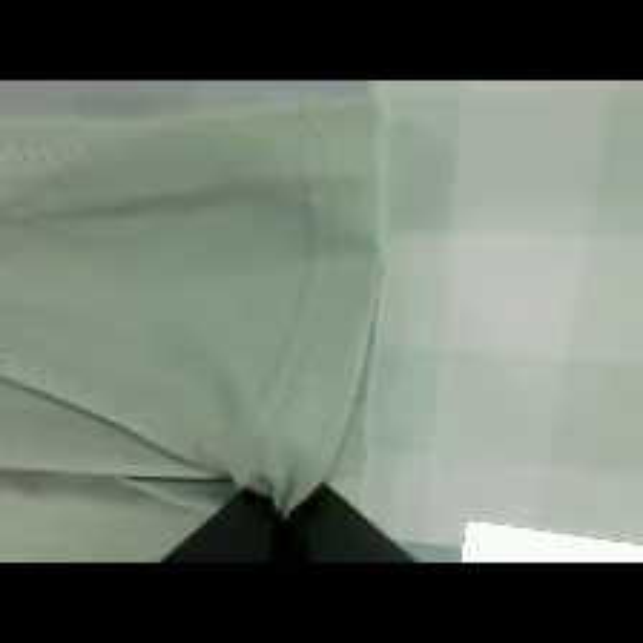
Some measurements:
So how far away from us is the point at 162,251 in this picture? 0.231 meters, roughly.
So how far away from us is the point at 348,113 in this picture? 0.200 meters, roughly.
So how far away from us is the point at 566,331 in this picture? 0.212 meters, roughly.
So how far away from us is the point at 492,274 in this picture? 0.209 meters, roughly.
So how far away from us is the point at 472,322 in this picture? 0.217 meters, roughly.
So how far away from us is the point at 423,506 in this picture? 0.246 meters, roughly.
